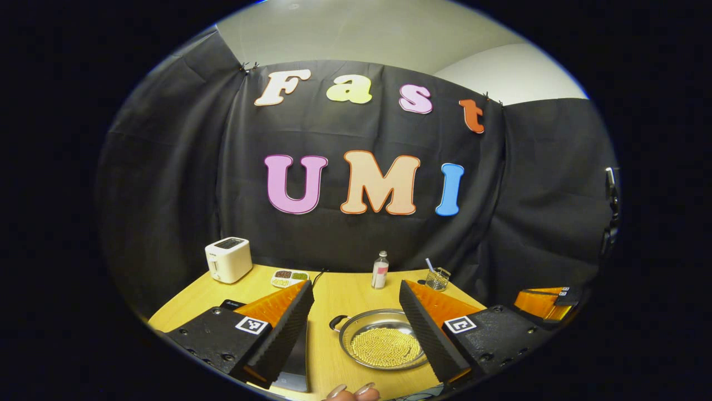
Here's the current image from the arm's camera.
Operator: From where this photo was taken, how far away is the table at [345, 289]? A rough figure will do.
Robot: It's about 63 cm away.
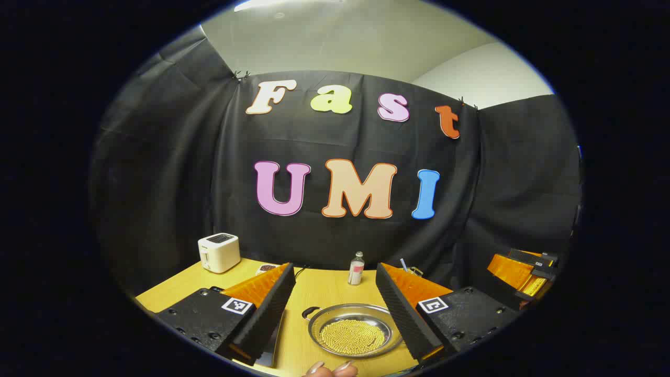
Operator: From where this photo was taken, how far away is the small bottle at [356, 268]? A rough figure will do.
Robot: It's about 63 cm away.
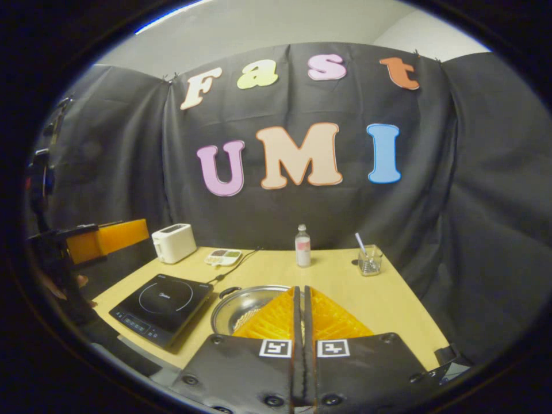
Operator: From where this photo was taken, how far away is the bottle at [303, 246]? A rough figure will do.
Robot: It's about 70 cm away.
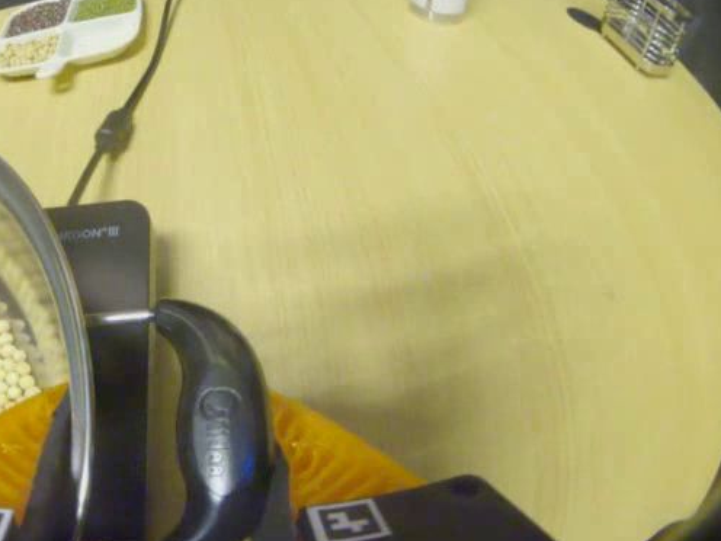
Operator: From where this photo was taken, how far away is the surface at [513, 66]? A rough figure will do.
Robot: It's about 39 cm away.
